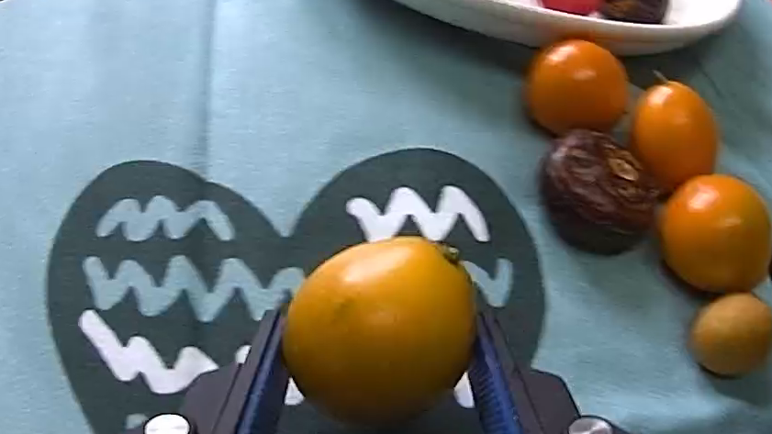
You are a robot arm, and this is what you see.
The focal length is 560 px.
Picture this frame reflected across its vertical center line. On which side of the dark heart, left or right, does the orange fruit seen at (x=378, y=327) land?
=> Left
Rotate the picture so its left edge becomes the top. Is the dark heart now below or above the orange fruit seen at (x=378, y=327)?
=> Above
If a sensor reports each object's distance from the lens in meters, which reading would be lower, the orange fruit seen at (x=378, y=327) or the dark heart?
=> The orange fruit
